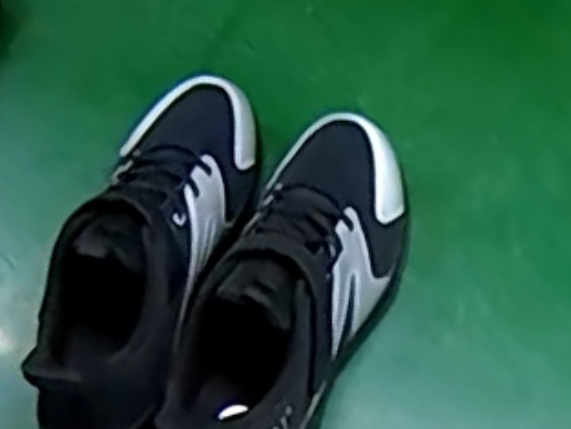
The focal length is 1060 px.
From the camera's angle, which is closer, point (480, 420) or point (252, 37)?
point (480, 420)

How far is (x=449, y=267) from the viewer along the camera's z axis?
0.73 metres

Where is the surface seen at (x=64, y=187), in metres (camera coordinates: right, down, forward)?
(-0.163, -0.020, 0.790)

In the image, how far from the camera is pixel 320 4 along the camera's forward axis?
0.88 meters

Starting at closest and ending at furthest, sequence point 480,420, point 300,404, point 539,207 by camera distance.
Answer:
point 300,404 < point 480,420 < point 539,207

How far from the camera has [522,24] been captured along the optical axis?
850 mm

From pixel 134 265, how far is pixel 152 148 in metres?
0.15

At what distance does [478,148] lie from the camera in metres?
0.78

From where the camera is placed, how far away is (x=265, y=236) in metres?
0.63

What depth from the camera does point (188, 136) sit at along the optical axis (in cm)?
74.4

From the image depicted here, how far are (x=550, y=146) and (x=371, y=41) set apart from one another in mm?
172

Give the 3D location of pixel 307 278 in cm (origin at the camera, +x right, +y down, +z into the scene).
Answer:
(1.3, 3.7, 61.8)

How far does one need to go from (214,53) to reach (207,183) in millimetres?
183

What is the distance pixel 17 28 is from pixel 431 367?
0.43 meters

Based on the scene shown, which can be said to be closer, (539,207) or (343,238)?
(343,238)

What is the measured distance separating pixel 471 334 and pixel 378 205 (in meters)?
0.11

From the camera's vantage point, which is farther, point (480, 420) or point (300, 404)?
point (480, 420)

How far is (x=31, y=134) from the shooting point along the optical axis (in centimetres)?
81.0

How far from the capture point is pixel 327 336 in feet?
2.07

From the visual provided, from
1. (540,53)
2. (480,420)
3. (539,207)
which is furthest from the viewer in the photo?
(540,53)

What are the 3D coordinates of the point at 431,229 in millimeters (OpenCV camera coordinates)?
(103, 10, 745)

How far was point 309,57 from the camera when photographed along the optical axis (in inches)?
33.35

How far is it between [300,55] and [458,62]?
0.412 feet
